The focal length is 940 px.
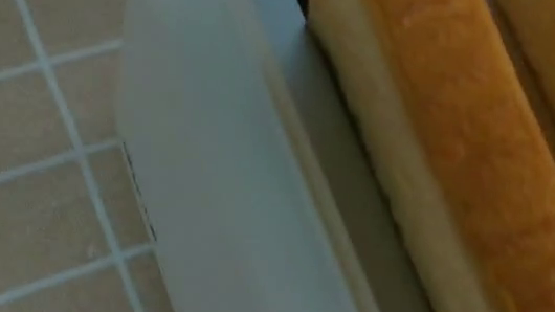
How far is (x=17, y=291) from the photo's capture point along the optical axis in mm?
300

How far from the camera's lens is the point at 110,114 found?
1.060 feet

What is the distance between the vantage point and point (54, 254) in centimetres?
30.5

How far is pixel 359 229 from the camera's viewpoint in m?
0.17

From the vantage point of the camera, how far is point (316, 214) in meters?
0.17

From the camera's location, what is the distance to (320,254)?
6.61 inches

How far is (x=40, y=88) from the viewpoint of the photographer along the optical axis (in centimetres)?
32.2

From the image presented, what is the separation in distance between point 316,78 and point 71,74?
0.558 ft

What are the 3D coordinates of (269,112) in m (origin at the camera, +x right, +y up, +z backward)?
(-0.001, 0.008, -0.174)

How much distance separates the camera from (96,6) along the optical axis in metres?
0.34

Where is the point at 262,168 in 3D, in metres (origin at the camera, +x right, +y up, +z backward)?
(-0.003, -0.002, -0.175)

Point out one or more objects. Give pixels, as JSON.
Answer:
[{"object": "toasted bread", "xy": [458, 121]}]
